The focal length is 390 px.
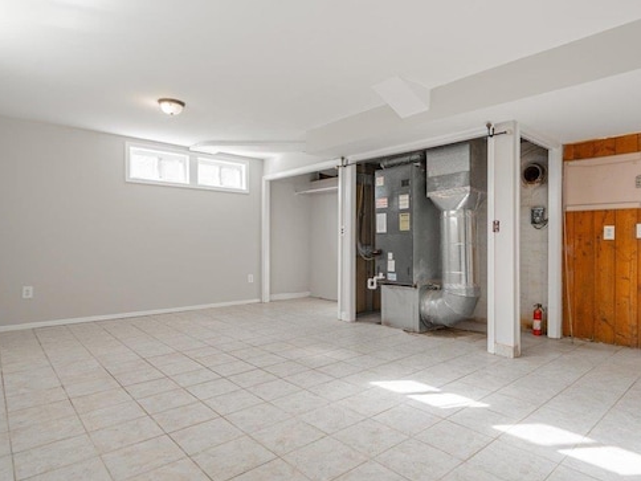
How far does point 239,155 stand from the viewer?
6.91 metres

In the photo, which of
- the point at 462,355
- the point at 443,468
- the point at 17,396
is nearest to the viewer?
the point at 443,468

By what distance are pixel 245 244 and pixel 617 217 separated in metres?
5.48

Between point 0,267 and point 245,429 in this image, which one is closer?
point 245,429

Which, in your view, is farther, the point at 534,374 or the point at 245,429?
the point at 534,374

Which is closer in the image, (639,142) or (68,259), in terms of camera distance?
(639,142)

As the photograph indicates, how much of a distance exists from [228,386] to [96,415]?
852mm

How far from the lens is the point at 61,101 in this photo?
438 centimetres

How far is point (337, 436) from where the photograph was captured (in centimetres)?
222

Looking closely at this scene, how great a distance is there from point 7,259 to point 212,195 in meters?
2.76

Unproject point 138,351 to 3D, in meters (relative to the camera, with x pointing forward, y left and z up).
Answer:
(4.04, 1.81, -1.11)

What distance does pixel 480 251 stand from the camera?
490 cm

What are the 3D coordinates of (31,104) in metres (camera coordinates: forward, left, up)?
(4.50, 3.17, 1.51)

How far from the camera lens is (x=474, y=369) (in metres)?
3.31

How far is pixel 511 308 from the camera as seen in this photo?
11.9 feet

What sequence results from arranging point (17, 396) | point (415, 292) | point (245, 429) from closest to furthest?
point (245, 429) → point (17, 396) → point (415, 292)

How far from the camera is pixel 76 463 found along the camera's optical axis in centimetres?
205

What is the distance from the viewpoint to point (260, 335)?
4636mm

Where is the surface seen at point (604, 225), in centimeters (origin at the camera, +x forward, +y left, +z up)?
(406, -315, 16)

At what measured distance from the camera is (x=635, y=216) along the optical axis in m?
3.84

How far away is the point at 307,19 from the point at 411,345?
10.6 feet

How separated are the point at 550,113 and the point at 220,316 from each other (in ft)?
16.1

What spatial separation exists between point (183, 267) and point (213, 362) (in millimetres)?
2999
